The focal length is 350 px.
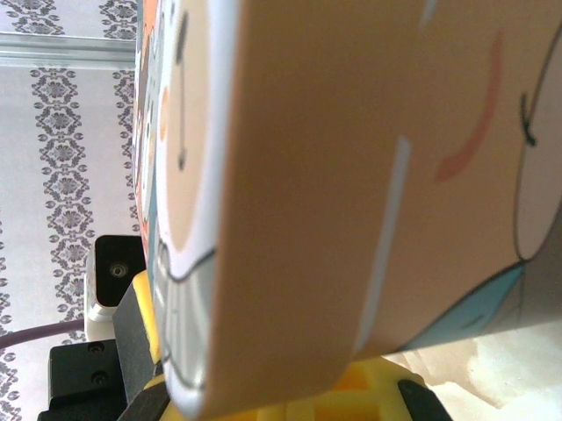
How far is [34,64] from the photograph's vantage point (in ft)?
1.994

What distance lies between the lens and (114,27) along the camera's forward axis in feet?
1.980

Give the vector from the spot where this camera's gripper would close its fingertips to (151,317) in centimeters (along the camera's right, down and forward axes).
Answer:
(-4.1, -0.3, 1.3)

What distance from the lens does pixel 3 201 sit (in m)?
0.569

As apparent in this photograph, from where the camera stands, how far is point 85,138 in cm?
62.8

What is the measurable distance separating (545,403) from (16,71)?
0.797m

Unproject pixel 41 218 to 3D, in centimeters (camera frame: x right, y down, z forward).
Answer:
(-41.0, 0.8, 58.6)

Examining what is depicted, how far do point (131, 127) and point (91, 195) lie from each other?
0.148 m

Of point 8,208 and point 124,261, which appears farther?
point 8,208

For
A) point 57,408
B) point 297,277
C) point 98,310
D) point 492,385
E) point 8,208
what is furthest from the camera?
point 8,208

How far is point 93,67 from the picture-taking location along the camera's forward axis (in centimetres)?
64.6

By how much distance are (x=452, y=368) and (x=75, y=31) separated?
0.738 m

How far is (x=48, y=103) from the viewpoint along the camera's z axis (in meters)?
0.613

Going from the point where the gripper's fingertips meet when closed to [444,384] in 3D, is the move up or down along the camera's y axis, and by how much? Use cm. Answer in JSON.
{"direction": "down", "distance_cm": 2.5}

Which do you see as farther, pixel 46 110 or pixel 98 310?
pixel 46 110

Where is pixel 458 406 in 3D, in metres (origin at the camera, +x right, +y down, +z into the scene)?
(0.061, 0.066, 0.117)

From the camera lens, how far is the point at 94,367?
14.0 cm

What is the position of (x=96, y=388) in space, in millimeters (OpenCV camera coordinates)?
(-73, 69, 134)

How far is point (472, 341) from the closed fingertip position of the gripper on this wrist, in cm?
6.2

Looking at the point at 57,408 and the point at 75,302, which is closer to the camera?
the point at 57,408

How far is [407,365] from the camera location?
13.8cm

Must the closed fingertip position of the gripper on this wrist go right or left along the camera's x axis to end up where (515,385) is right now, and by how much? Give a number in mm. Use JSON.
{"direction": "right", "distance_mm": 66}

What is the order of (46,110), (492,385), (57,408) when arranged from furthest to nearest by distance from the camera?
(46,110), (57,408), (492,385)

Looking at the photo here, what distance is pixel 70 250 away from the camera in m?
0.595

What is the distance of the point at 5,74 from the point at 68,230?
0.290m

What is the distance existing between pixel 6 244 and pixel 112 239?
0.525m

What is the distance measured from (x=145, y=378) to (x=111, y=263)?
0.295ft
